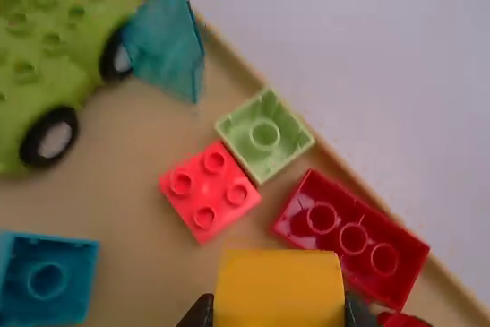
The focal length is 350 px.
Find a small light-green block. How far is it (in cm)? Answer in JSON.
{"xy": [265, 135], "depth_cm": 15.8}
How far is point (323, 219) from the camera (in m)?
0.155
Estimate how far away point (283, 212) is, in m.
0.149
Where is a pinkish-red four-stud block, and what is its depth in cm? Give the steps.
Location: (210, 191)
Edge pixels: (186, 160), (232, 222)
Size in pixels = √((232 − 186)² + (222 − 160)²) = 77 px
Physical size ≈ 3.2 cm
Depth = focal length × physical size / size in pixels = 350 × 3.2 / 77 = 14.5 cm
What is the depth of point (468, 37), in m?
0.212
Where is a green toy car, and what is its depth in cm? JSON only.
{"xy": [43, 64], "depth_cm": 14.1}
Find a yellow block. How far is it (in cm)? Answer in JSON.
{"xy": [279, 301], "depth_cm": 8.5}
